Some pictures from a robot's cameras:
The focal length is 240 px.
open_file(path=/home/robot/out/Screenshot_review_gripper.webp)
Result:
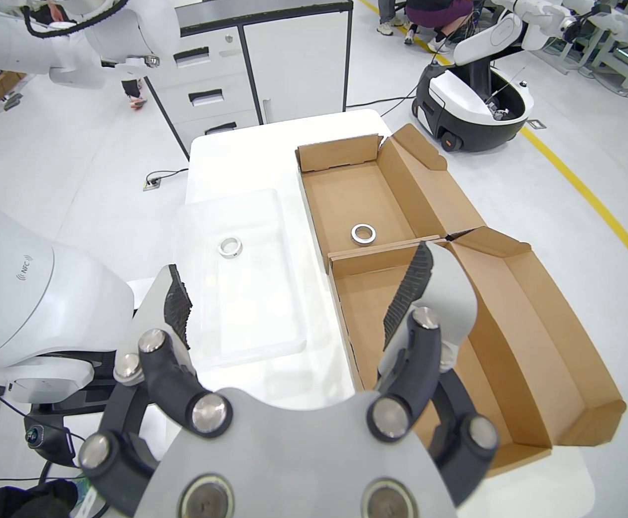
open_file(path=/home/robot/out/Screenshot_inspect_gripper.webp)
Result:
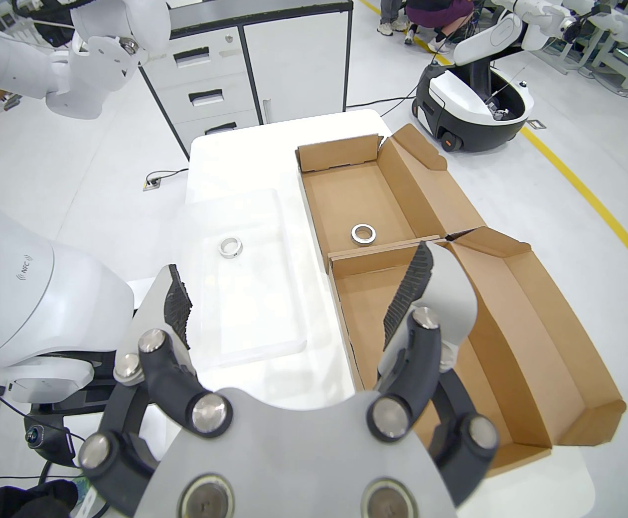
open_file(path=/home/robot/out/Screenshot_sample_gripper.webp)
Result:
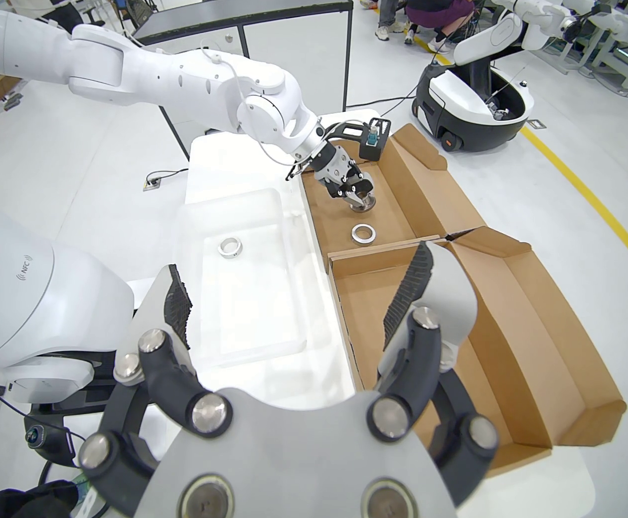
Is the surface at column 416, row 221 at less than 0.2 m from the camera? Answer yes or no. No.
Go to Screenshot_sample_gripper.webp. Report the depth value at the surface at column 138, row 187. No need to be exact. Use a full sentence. From where the picture was taken, the surface at column 138, row 187 is about 1.6 m away.
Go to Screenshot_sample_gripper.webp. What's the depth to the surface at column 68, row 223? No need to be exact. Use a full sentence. The surface at column 68, row 223 sits 1.4 m from the camera.
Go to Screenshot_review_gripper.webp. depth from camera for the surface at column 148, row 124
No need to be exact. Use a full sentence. From the lens, the surface at column 148, row 124 is about 1.9 m away.
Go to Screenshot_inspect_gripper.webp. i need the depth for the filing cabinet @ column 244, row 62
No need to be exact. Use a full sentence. The depth at the filing cabinet @ column 244, row 62 is 0.8 m.
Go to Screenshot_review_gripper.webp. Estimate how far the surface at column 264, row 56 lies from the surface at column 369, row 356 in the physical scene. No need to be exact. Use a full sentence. The direct distance between the surface at column 369, row 356 and the surface at column 264, row 56 works out to 1.0 m.
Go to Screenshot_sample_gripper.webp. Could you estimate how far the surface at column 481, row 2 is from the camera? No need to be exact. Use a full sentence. The camera sees the surface at column 481, row 2 at a depth of 2.2 m.
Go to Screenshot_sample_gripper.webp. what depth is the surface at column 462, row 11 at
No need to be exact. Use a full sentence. From the lens, the surface at column 462, row 11 is about 2.1 m away.
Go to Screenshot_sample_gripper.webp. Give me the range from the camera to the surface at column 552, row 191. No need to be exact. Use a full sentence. The camera sees the surface at column 552, row 191 at a depth of 1.5 m.
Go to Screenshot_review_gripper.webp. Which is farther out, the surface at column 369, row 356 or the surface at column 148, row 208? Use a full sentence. Comparing how far the surface at column 369, row 356 and the surface at column 148, row 208 are from the camera, the farther is the surface at column 148, row 208.
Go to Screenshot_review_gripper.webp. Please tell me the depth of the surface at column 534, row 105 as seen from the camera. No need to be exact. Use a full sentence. In camera coordinates, the surface at column 534, row 105 has a depth of 1.9 m.
